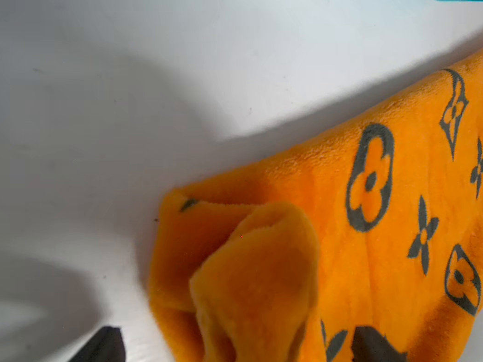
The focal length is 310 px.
[request] How far are the pincers' tips from the plush fabric at 368,228, in inches? Tell me briefly.
[reply] Around 3.8 inches, I'd say.
